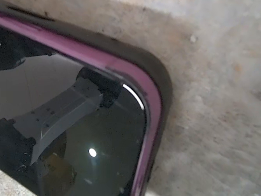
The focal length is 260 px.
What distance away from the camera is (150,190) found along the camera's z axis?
0.356 ft

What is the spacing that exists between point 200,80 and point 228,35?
0.050ft

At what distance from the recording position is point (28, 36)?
84 millimetres

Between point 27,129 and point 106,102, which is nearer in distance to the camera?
point 106,102

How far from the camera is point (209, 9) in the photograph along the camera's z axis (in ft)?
0.239

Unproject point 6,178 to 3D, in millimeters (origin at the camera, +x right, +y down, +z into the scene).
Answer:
(-70, 42, 148)

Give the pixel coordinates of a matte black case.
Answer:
(161, 88)

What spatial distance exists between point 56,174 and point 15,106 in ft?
0.101

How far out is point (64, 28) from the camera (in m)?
0.088

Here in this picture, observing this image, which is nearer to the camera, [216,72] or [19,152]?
[216,72]

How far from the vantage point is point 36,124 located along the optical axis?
0.101 m

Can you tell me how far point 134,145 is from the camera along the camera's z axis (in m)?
0.084

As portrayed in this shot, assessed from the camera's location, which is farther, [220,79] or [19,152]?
[19,152]

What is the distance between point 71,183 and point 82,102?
3.6 cm

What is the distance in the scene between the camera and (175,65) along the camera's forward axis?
0.274 feet

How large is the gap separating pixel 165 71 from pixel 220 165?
0.035 m

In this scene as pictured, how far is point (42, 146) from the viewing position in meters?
0.105

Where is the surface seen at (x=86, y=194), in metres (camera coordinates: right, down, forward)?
(-0.017, 0.035, 0.104)
